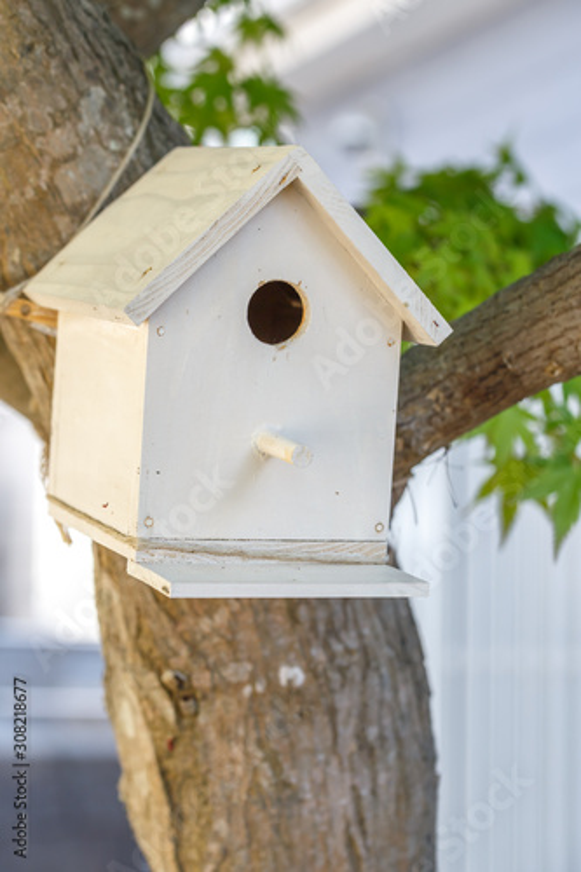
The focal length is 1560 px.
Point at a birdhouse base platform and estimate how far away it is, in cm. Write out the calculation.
Position in the image: (241, 571)
Endpoints: (53, 515), (426, 595)
Size in the image = sqrt((426 - 53)^2 + (595 - 515)^2) = 381 px
Physical size ≈ 18.3 cm
Depth = focal length * physical size / size in the image = 1560 * 18.3 / 381 = 74.9 cm
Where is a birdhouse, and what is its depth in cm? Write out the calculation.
Position in the image: (232, 381)
Endpoints: (208, 150), (257, 593)
Size in the image = sqrt((257 - 208)^2 + (593 - 150)^2) = 446 px
Physical size ≈ 22.1 cm
Depth = focal length * physical size / size in the image = 1560 * 22.1 / 446 = 77.3 cm
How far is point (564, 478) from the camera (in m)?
0.938
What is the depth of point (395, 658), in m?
0.977
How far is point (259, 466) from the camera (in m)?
0.776
